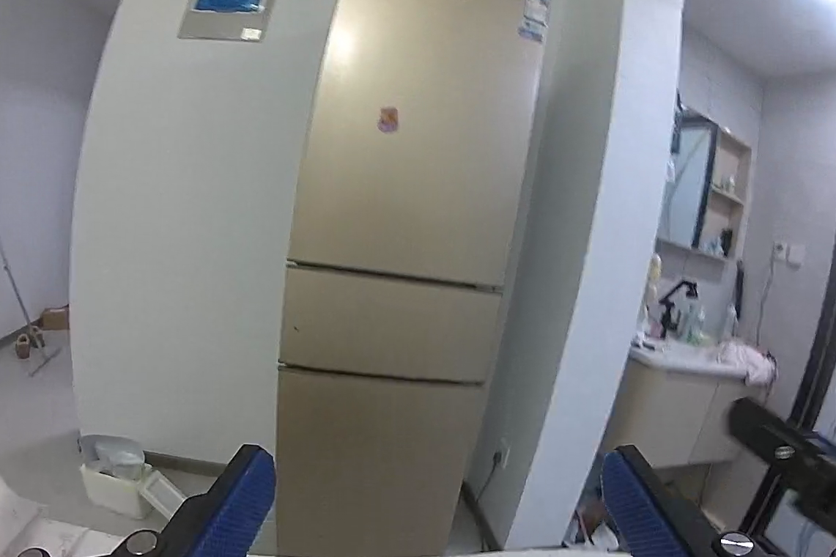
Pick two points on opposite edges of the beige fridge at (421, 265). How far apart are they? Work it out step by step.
Real span ≈ 51.1 cm
Edge pixels: (290, 244), (504, 279)
Span in the image = √((504 − 290)² + (279 − 244)²) = 217 px
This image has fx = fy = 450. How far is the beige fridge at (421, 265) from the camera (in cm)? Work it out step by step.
Depth = focal length × real span ÷ span in the image = 450 × 51.1 ÷ 217 = 106.0 cm
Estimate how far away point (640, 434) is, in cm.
140.9
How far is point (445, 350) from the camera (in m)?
1.105
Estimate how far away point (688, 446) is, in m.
1.506
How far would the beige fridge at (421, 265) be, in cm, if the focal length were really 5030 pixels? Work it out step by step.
Depth = focal length × real span ÷ span in the image = 5030 × 51.1 ÷ 217 = 1184.5 cm
